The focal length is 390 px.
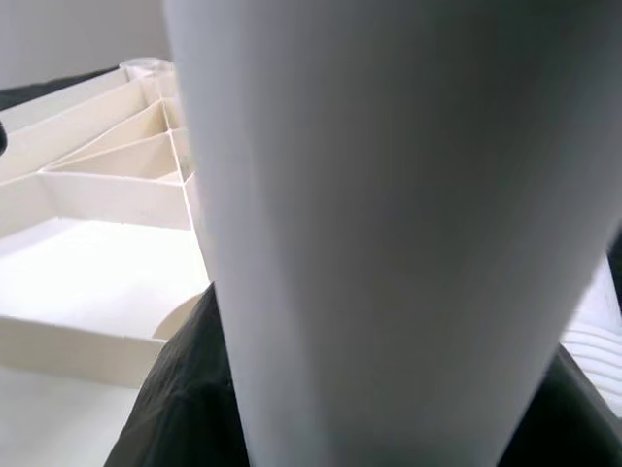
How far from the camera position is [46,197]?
26.3 cm

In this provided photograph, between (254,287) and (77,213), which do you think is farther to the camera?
(77,213)

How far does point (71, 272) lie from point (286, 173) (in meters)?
0.211

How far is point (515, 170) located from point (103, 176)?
27.1 cm

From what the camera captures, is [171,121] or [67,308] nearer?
[67,308]

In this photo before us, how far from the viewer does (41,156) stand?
0.299 m

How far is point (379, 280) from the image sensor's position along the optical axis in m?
0.050

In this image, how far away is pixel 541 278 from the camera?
0.054 metres

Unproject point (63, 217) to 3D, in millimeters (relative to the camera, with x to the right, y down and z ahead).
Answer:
(-166, -8, 265)

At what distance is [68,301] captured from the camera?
0.192 m

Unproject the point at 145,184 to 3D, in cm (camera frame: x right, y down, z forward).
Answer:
(-10.8, -2.9, 25.6)

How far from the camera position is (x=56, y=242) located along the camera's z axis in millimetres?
239

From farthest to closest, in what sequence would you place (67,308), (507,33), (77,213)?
(77,213) → (67,308) → (507,33)

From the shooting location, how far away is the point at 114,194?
10.21 inches

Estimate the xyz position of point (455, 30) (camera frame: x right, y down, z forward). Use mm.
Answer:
(14, -20, 40)

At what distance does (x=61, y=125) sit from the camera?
0.338 m

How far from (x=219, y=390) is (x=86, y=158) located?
0.290m

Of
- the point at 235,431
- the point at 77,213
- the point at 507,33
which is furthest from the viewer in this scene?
the point at 77,213

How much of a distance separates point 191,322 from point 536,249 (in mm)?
54

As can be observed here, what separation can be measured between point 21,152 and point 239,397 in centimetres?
32.2

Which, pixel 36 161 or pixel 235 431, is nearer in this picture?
pixel 235 431

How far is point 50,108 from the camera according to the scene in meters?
0.361
